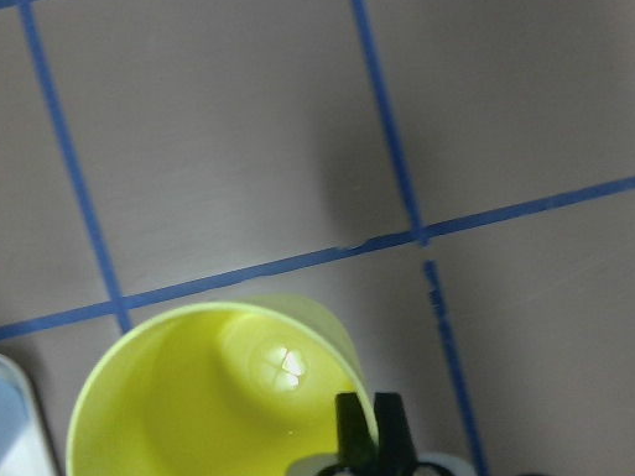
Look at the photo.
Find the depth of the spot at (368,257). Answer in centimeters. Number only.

44.3

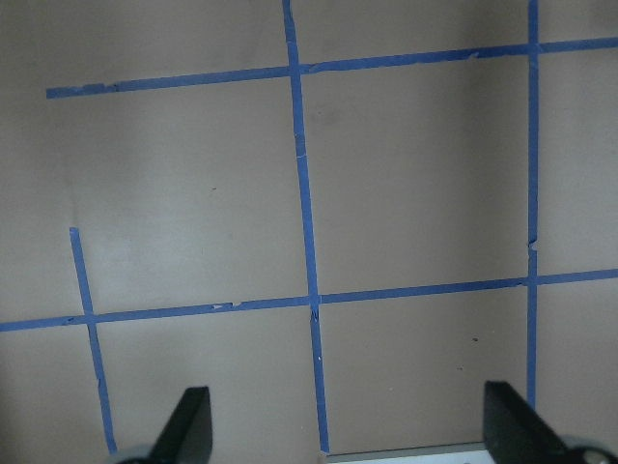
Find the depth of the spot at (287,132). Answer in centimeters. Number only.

45.6

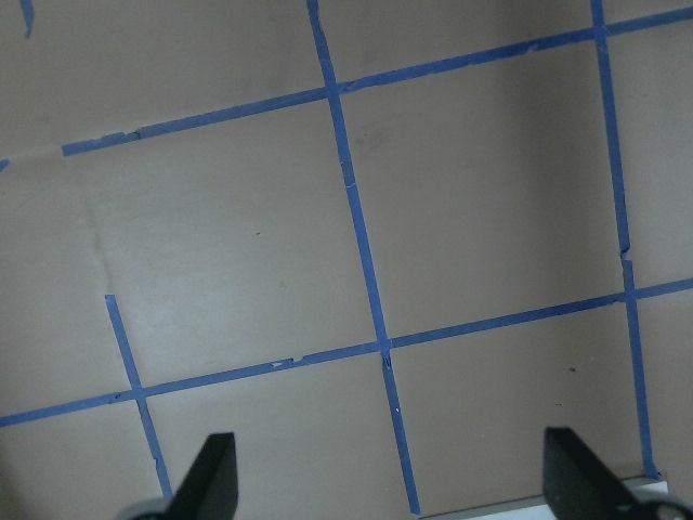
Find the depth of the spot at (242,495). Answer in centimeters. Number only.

51.7

